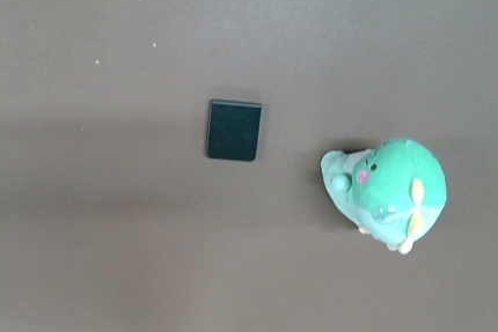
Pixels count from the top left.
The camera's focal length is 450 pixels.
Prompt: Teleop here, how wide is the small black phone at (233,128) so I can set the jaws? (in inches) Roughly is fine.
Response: about 3 in

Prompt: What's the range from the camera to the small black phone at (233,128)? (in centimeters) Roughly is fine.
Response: about 64 cm

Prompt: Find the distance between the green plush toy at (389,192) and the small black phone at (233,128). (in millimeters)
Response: about 234 mm

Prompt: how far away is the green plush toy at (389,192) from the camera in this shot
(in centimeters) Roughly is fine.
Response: about 50 cm

